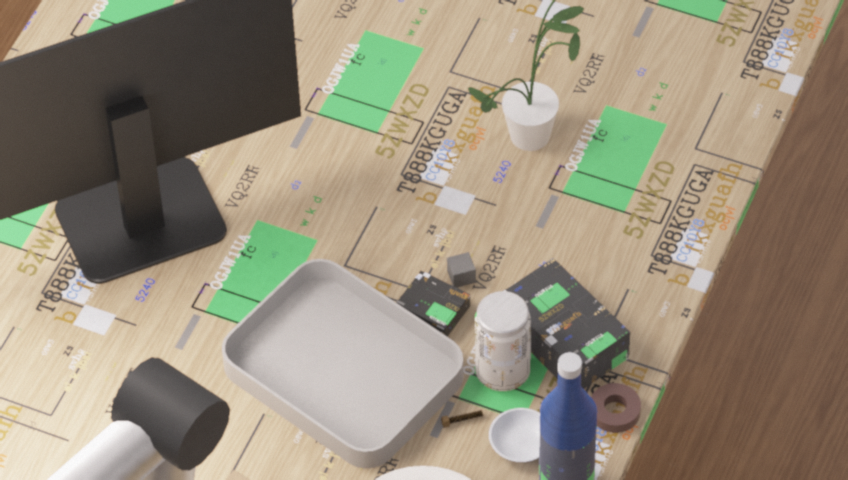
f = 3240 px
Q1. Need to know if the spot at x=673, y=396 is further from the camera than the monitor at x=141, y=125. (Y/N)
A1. Y

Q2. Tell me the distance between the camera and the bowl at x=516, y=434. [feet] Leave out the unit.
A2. 15

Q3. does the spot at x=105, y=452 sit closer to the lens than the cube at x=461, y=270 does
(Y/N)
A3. Y

